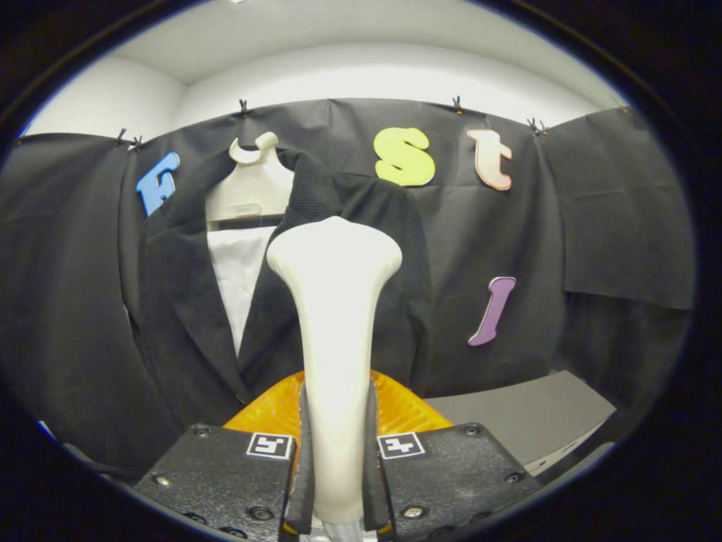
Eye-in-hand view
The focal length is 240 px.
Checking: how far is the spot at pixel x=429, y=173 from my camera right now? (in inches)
Maybe 27.7 in.

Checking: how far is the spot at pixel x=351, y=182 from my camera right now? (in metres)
It's roughly 0.264 m from the lens.

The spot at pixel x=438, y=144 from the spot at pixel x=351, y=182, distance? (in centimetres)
I'd say 63.1 cm.

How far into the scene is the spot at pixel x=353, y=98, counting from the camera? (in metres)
Approximately 0.660 m.

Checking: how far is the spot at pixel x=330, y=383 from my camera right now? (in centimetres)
Around 10.4 cm.

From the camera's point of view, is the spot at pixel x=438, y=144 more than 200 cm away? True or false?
false

